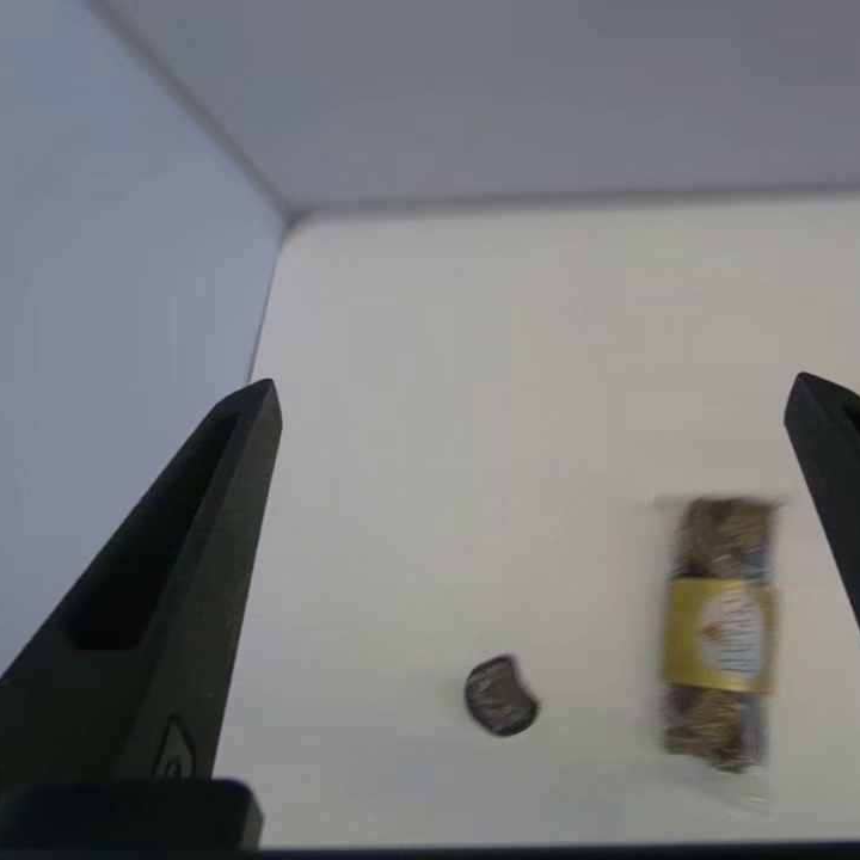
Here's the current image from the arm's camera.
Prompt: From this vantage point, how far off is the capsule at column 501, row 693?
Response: About 35.6cm.

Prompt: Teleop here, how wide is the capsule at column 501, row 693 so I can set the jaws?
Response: About 3.0cm.

